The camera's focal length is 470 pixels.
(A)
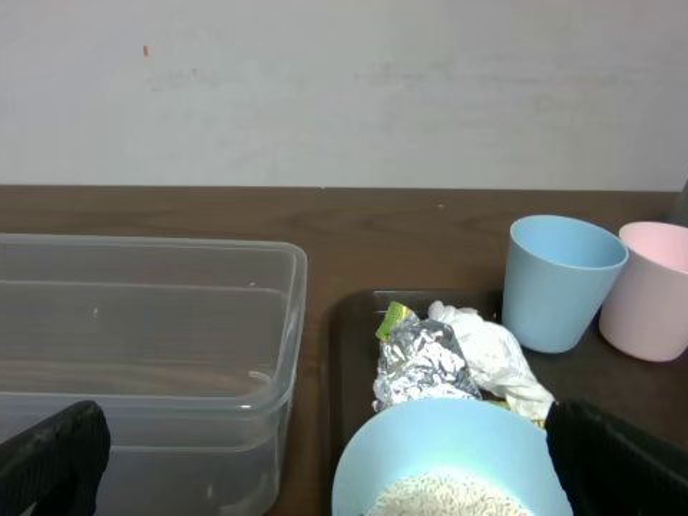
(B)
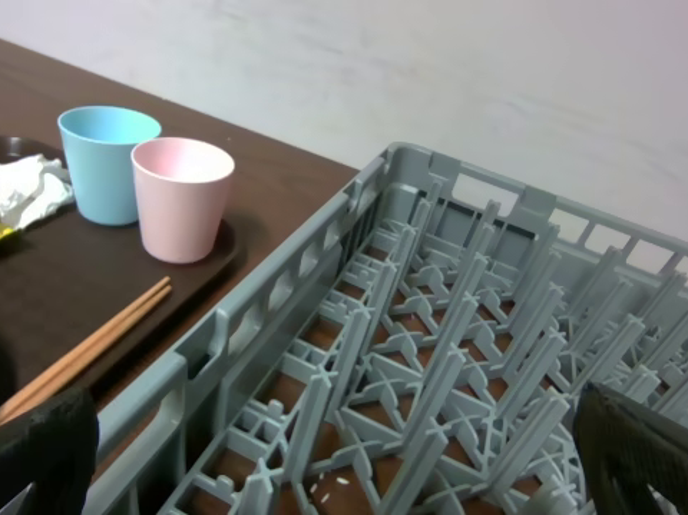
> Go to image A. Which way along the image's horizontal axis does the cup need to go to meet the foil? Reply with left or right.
left
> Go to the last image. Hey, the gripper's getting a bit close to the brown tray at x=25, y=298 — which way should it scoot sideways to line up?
left
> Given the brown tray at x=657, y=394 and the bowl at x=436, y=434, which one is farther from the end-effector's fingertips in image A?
brown tray
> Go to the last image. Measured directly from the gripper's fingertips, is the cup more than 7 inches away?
yes
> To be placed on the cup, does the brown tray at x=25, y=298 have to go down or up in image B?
up
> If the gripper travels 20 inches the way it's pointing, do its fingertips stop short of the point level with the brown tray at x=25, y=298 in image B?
no
